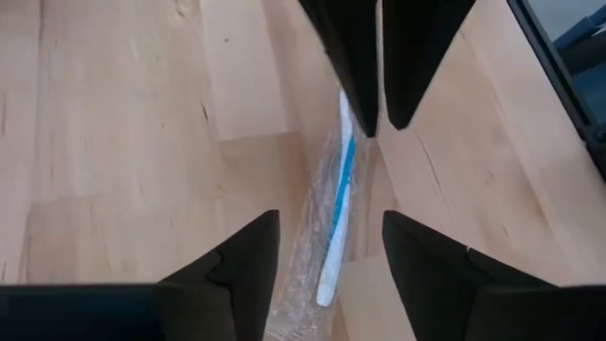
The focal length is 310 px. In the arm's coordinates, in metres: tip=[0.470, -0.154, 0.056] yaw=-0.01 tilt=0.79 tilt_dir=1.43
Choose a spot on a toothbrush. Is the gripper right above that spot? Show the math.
Toothbrush: at (329, 275)
Going straight down, the gripper lands at: (312, 253)
Error right in the image: about 0.009 m
Error up in the image: about -0.011 m
Image right, in the arm's axes = (cos(yaw), sin(yaw)) = (cos(-0.01), sin(-0.01)) = (1.000, -0.010)
Image up, in the arm's axes = (-sin(yaw), cos(yaw)) = (0.010, 1.000)
Move = error right * image right + error up * image up = 0.009 * (1.000, -0.010) + (-0.011) * (0.010, 1.000) = (0.009, -0.011) m
Goal = tip + move = (0.470, -0.154) + (0.009, -0.011) = (0.479, -0.165) m
Length of the move = sqrt(0.009^2 + (-0.011)^2) = 0.014 m
Lined up (within 0.02 m)? 0.014 < 0.02, so yes
